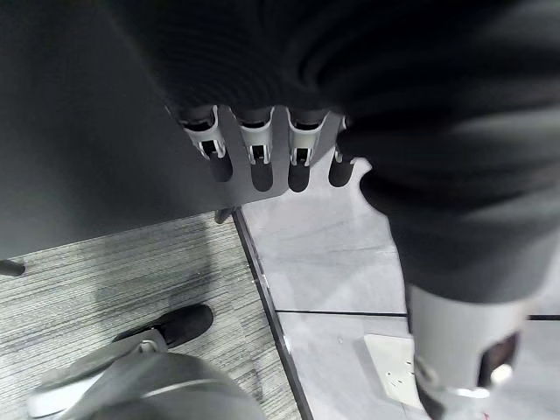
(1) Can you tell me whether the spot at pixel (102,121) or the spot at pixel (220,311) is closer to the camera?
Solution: spot at pixel (102,121)
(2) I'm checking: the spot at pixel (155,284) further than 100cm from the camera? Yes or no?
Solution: No.
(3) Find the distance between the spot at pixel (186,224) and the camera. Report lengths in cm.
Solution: 69
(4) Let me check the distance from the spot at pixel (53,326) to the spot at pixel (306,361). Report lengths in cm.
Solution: 53
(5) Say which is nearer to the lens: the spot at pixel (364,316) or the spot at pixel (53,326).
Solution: spot at pixel (364,316)
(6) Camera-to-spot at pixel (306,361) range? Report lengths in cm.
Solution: 63
